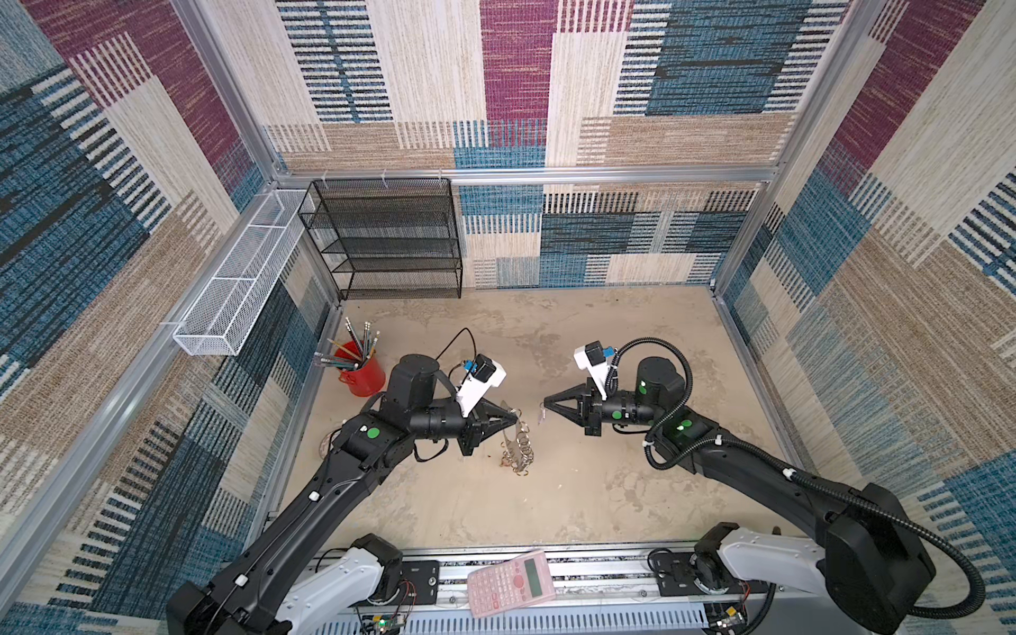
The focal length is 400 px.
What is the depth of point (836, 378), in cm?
82.5
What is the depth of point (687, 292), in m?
1.243
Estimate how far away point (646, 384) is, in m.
0.613
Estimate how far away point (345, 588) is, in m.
0.564
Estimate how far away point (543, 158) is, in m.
0.947
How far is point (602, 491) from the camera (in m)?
0.856
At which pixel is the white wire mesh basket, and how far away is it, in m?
(215, 321), 0.713 m
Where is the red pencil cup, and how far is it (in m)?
(363, 377), 0.938 m
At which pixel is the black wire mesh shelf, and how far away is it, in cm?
(399, 238), 111.5 cm
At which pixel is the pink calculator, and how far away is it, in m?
(525, 581), 0.739 m
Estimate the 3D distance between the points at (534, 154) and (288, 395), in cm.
85.0
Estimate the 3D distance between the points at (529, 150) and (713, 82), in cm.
39.7
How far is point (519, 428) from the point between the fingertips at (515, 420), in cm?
1.7
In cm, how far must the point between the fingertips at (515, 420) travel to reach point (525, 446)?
4.6
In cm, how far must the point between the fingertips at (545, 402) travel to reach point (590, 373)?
10.7
